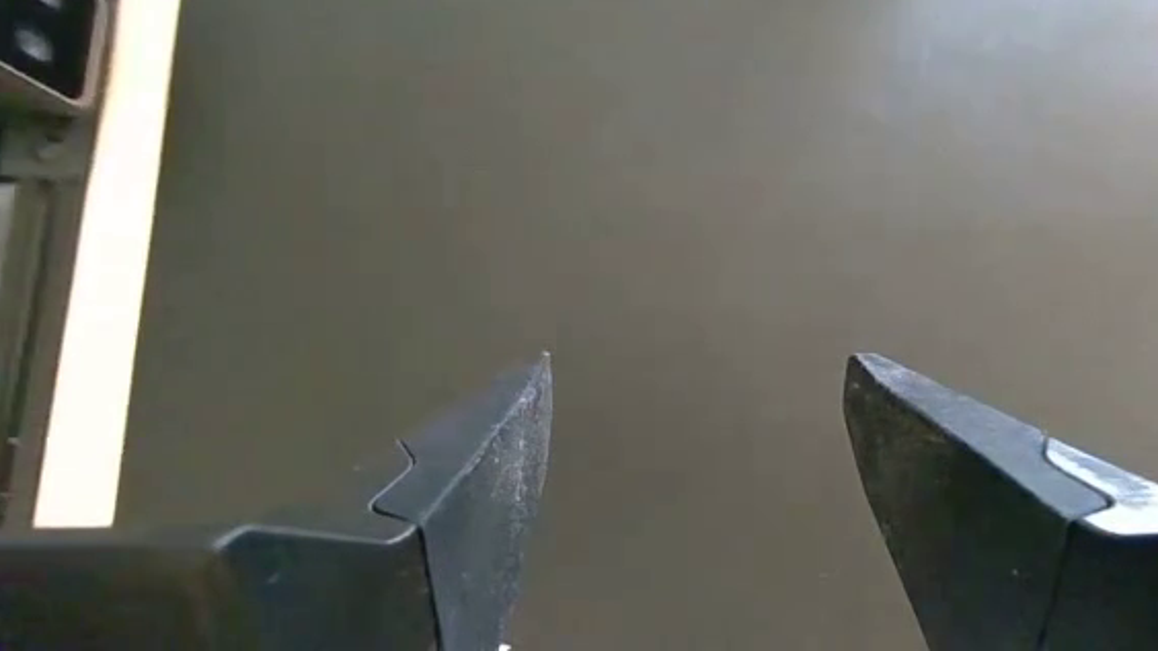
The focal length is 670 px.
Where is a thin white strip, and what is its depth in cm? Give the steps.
Position in the image: (95, 364)
Opposite edges: (83, 215), (150, 225)
Size in pixels = √((150 - 83)² + (225 - 215)²) = 68 px
Actual size ≈ 2.2 cm
Distance from the camera = focal length · actual size / size in pixels = 670 · 2.2 / 68 = 21.7 cm
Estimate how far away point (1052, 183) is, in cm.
28.5
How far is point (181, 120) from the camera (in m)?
0.240
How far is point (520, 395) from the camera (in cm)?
8.8
